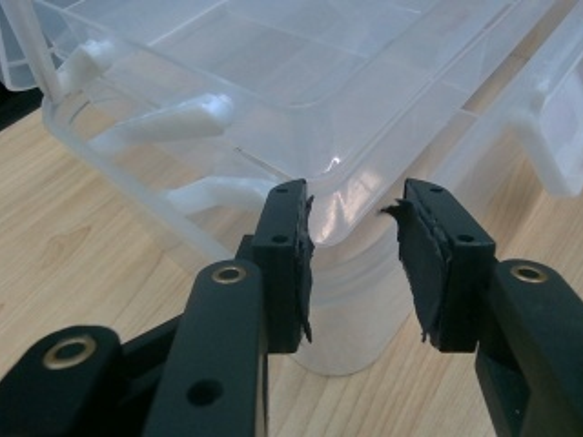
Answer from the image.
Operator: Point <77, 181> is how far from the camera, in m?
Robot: 0.320 m
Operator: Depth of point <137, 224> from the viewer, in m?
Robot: 0.279 m
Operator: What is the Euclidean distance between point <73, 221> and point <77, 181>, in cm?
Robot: 4.3 cm
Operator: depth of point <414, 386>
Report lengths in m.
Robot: 0.181 m
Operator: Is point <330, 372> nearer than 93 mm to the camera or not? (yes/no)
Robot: No
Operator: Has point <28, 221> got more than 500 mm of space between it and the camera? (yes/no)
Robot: No
